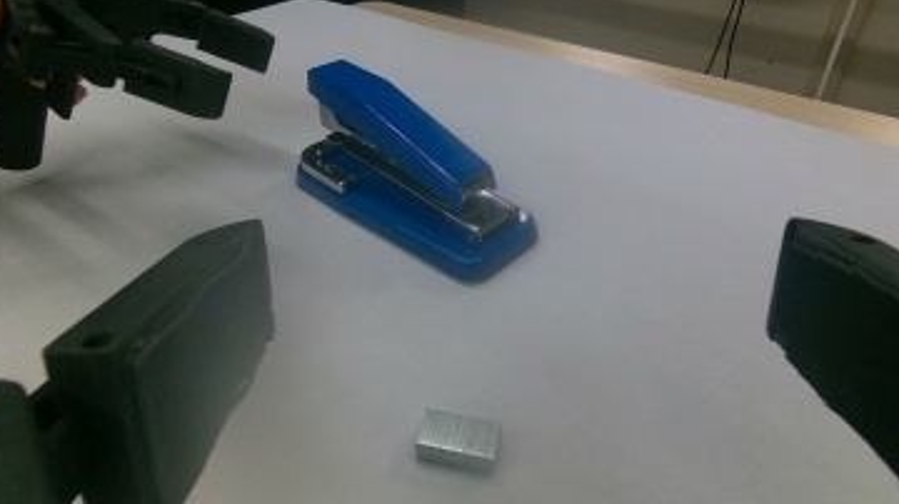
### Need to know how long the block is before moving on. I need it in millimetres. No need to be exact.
24 millimeters

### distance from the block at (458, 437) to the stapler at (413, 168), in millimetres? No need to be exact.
119 millimeters

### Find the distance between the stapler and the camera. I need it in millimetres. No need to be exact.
241 millimeters

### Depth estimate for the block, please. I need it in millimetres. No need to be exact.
162 millimeters

